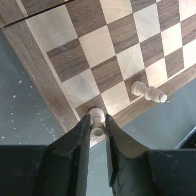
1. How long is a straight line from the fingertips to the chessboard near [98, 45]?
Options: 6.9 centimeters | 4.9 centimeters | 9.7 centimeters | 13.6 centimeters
6.9 centimeters
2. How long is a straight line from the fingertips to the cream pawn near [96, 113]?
1.2 centimeters
